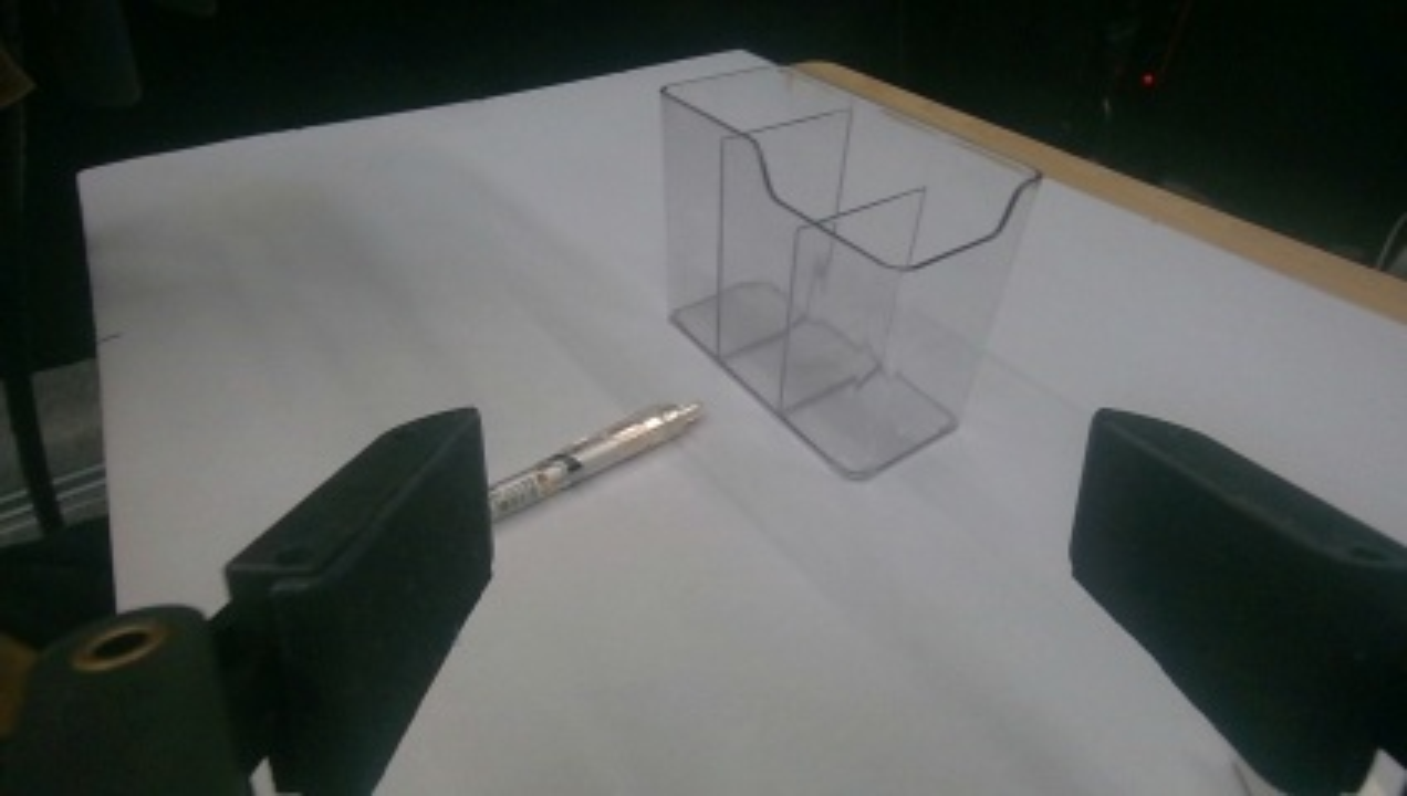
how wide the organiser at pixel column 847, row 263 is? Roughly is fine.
The span of the organiser at pixel column 847, row 263 from edge to edge is 5 in.
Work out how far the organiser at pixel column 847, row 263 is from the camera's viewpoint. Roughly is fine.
The camera sees the organiser at pixel column 847, row 263 at a depth of 8 in.
